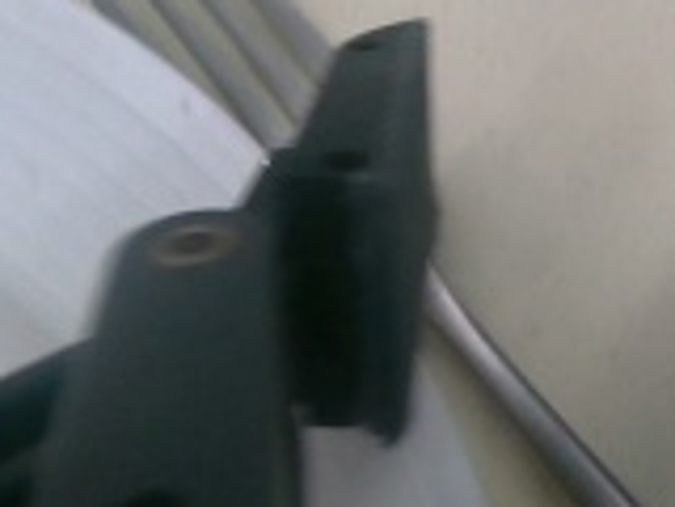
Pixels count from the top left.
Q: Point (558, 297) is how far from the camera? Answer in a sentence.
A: Point (558, 297) appears at a camera distance of 0.126m.
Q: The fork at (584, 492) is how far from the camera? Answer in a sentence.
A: The fork at (584, 492) appears at a camera distance of 0.125m.
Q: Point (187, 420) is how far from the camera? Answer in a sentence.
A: Point (187, 420) appears at a camera distance of 0.065m.
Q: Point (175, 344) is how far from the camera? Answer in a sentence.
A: Point (175, 344) appears at a camera distance of 0.072m.
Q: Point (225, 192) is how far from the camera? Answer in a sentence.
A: Point (225, 192) appears at a camera distance of 0.109m.
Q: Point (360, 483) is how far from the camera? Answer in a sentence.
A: Point (360, 483) appears at a camera distance of 0.105m.
